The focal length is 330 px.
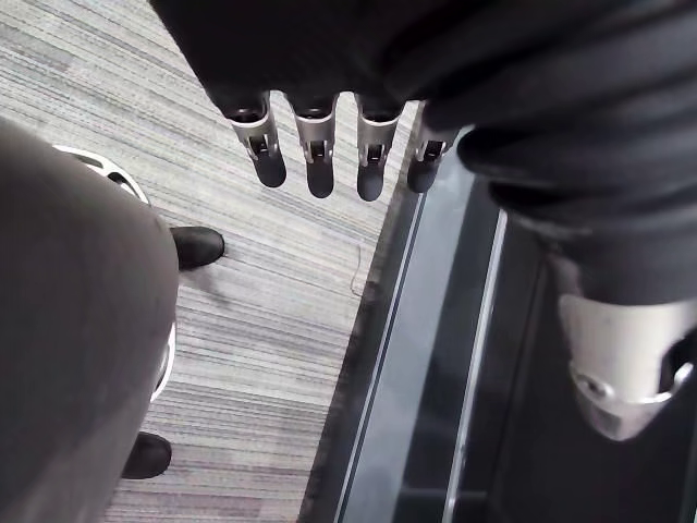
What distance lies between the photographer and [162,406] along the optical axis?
0.549m

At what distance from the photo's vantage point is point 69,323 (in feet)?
0.389

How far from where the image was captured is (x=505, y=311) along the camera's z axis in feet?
2.287

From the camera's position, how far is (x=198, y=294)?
0.578m

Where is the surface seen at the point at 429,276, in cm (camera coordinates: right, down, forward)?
(13.1, 1.0, 61.0)

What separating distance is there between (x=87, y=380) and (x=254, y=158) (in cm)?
10.8

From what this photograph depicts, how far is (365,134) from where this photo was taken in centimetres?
13.4

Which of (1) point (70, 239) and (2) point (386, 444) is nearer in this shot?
(1) point (70, 239)

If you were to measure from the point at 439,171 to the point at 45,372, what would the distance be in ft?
2.055

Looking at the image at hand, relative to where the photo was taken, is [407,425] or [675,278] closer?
[675,278]

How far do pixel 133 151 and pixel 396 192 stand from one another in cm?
49.3

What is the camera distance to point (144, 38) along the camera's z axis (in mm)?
543

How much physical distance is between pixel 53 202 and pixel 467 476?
0.735m

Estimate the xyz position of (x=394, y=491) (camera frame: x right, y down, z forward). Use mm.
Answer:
(61, 374, 563)

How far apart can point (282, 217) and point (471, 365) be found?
465mm

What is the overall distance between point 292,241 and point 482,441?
54.3 centimetres

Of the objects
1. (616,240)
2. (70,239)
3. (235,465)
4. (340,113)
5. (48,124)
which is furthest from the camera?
(340,113)

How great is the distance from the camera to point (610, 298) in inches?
2.93

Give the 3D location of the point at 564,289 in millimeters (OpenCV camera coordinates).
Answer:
(51, 5, 82)

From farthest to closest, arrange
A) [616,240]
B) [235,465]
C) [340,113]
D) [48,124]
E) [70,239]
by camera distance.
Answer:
[340,113], [235,465], [48,124], [70,239], [616,240]

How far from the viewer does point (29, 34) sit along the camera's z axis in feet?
1.584

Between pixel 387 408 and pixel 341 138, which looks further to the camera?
pixel 341 138

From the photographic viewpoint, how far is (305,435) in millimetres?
651
